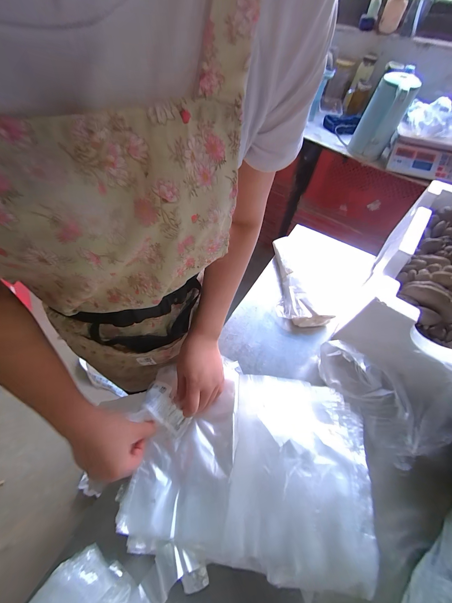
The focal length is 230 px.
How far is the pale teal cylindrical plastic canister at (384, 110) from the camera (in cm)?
84.7
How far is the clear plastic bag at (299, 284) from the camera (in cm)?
52.9
